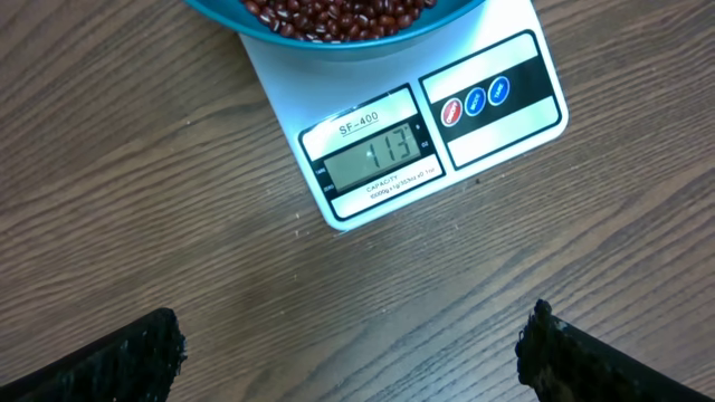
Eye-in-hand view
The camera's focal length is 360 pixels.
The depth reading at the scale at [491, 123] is 21 cm.
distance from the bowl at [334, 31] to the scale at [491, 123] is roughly 10 cm
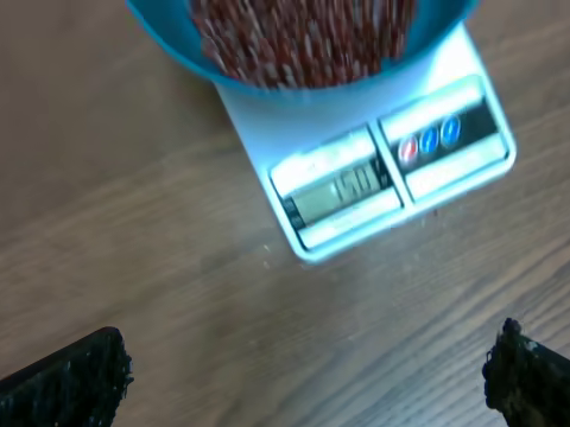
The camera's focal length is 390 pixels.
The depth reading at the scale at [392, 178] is 23 cm.
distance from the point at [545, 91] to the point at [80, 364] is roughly 29 cm
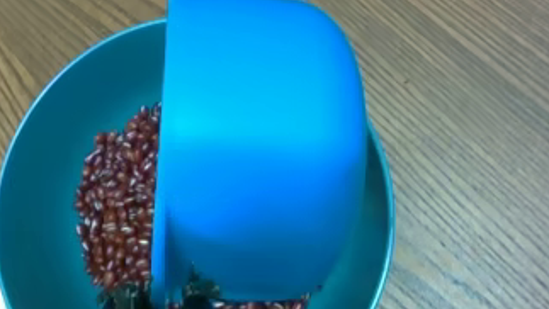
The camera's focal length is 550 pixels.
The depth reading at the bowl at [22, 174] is 24 cm.
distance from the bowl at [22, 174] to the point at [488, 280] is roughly 24 cm
